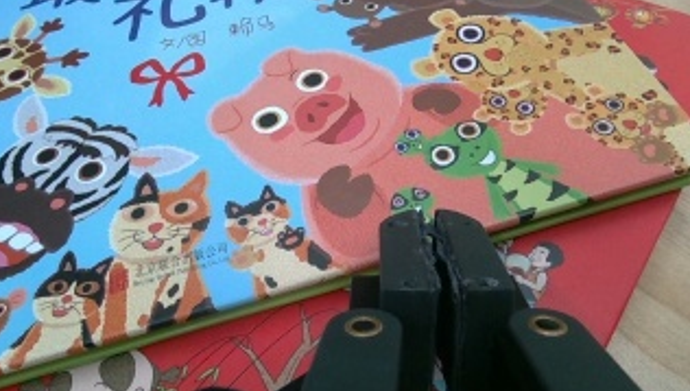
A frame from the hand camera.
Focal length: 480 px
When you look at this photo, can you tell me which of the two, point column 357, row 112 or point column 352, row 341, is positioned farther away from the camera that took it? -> point column 357, row 112
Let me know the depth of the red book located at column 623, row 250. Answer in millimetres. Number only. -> 109
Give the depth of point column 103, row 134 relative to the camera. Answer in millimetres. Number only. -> 131
